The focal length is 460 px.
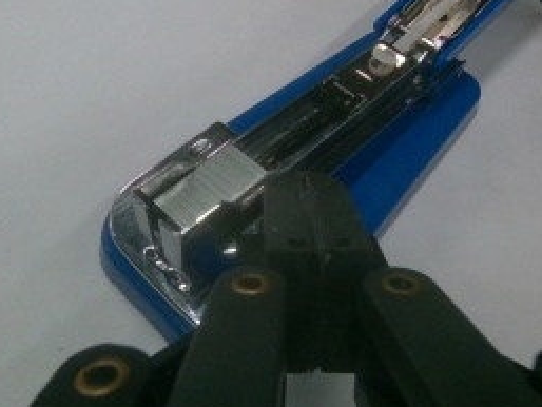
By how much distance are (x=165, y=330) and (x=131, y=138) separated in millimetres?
67

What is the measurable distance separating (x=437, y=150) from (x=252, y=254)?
8.5 cm

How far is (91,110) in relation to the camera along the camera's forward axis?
153mm

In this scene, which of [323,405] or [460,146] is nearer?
[323,405]

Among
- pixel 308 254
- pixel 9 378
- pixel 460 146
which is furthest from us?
pixel 460 146

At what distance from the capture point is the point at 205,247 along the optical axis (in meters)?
0.090

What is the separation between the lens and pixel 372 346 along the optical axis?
0.069m

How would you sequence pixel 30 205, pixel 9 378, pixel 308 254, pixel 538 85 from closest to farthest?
pixel 308 254 < pixel 9 378 < pixel 30 205 < pixel 538 85

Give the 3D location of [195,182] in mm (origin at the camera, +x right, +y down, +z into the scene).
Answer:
(-17, -5, 99)

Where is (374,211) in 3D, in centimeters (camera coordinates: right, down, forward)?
(2.9, 0.2, 12.9)

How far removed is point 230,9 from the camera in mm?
190

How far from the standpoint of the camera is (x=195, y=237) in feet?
0.311

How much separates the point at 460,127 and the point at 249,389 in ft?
0.434

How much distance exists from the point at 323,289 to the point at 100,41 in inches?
5.70

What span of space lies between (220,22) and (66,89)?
0.222ft

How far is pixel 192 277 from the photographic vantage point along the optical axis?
94mm

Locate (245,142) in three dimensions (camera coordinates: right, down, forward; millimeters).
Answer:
(-6, -15, 108)

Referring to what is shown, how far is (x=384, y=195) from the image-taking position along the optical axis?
0.435 ft

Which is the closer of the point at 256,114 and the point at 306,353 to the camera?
the point at 306,353

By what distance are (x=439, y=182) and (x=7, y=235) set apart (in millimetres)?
131

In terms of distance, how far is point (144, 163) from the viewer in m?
0.143

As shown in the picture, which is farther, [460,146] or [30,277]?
[460,146]

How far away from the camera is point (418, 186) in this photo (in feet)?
0.480
